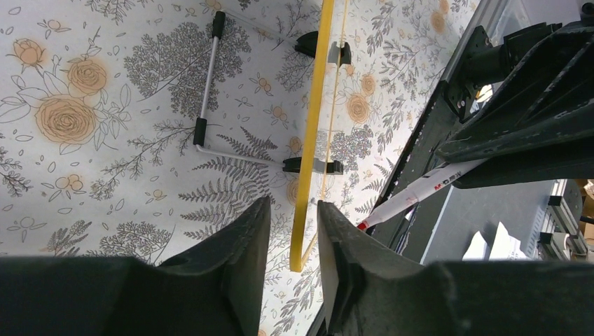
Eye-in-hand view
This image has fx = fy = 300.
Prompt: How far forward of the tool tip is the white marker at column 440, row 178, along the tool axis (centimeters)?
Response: 1.1 cm forward.

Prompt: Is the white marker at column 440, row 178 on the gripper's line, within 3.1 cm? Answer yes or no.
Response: No.

